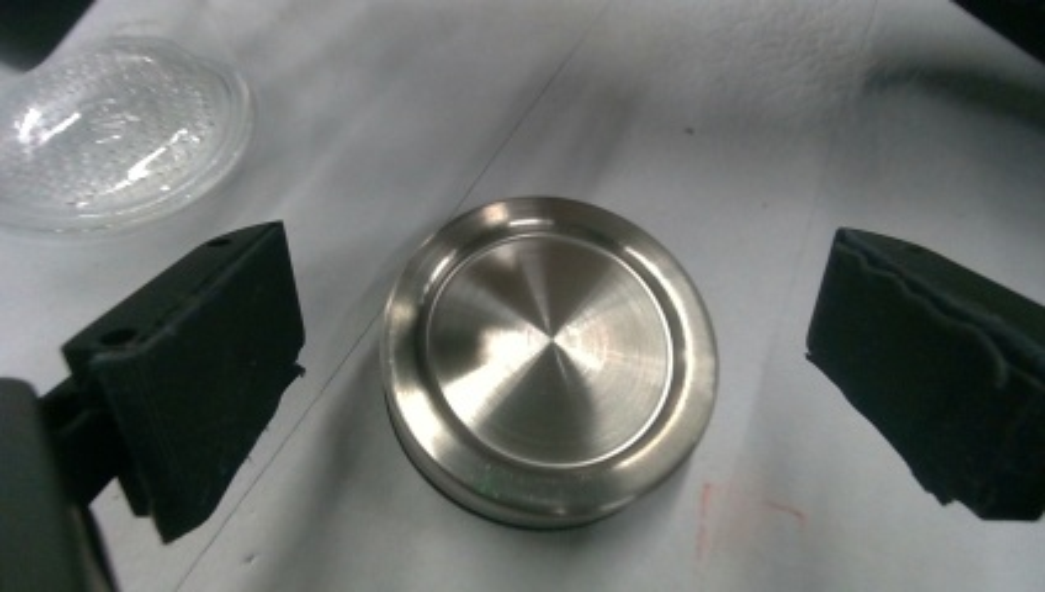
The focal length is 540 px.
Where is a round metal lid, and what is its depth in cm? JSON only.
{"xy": [550, 363], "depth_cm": 11.1}
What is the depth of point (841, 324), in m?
0.082
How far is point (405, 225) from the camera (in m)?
0.142
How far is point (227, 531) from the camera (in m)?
0.105
